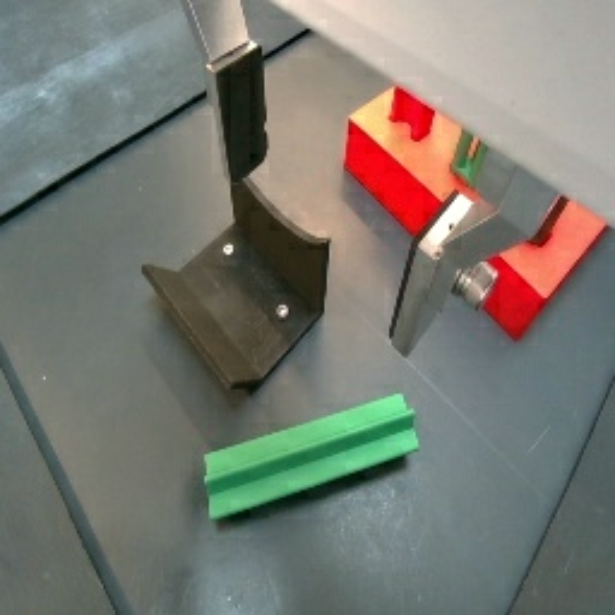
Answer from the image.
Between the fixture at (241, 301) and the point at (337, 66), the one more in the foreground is the fixture at (241, 301).
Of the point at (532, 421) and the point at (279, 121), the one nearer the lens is the point at (532, 421).
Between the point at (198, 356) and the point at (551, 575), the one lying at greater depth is the point at (198, 356).
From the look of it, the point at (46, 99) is 40 cm from the camera.
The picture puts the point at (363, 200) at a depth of 41 cm.
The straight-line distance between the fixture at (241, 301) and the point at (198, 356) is 5 cm.
